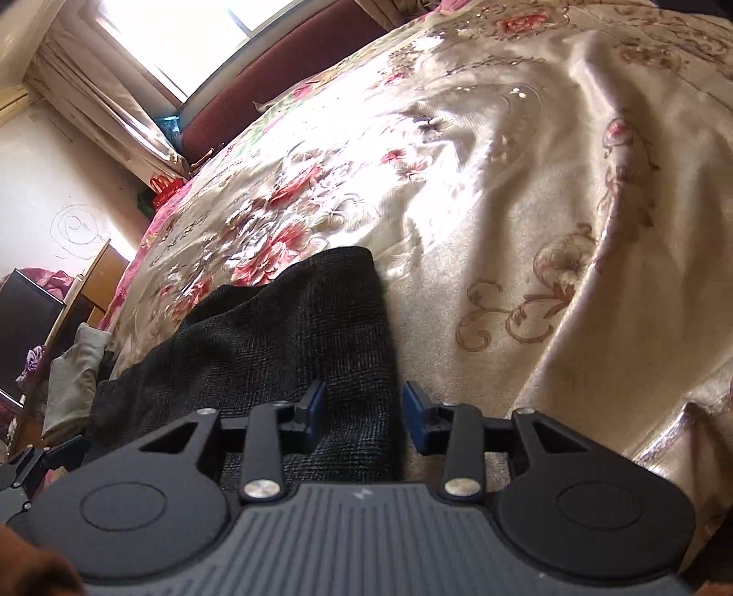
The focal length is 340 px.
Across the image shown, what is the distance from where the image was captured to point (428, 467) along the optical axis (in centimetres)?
12.6

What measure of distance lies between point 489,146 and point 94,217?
2637 millimetres

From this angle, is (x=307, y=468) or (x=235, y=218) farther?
(x=235, y=218)

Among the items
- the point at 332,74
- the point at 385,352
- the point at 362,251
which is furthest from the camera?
the point at 332,74

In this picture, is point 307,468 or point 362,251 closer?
point 307,468

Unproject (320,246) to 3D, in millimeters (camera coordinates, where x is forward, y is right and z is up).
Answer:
(290, -34, 52)

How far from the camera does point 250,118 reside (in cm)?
192.6

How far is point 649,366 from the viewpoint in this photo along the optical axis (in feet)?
0.32

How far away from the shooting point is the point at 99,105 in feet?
5.30

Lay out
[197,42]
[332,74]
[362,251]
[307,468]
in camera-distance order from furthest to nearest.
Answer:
1. [197,42]
2. [332,74]
3. [362,251]
4. [307,468]

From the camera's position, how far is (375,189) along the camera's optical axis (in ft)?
0.96

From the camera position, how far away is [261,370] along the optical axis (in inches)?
8.41

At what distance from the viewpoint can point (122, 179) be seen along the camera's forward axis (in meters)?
2.12

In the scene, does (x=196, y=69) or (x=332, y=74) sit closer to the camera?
(x=332, y=74)

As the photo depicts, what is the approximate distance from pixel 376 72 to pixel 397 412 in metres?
0.69

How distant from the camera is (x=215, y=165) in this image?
1.10 meters

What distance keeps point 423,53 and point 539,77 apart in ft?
1.16

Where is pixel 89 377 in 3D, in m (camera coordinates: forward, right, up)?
(0.444, -0.466, -0.119)

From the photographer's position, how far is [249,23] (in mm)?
1660

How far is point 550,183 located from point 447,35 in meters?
0.55

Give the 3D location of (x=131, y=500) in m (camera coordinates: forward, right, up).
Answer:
(0.044, -0.041, -0.035)

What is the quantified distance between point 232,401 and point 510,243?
196 millimetres

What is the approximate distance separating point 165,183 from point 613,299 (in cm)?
267.0
